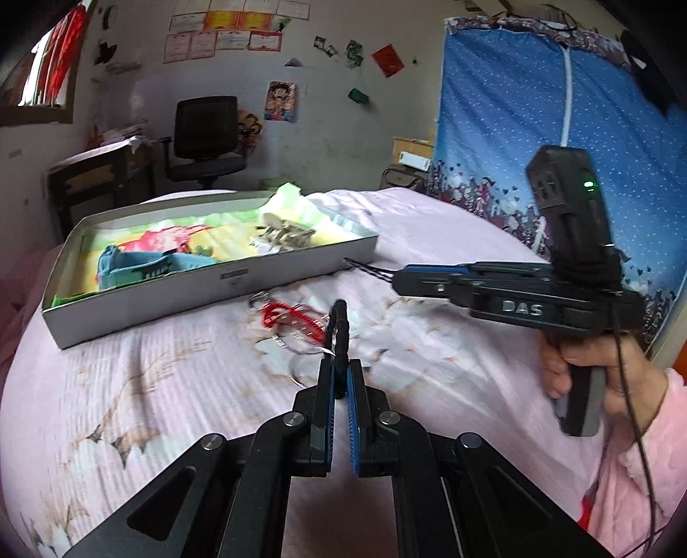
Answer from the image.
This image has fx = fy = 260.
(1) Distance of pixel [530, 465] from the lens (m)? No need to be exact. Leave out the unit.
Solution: 0.10
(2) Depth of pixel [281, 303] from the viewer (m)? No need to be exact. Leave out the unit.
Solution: 0.20
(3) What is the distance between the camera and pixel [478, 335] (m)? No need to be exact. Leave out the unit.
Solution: 0.21
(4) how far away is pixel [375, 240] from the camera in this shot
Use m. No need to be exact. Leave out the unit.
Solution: 0.30
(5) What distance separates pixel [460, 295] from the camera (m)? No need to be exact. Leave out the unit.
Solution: 0.15
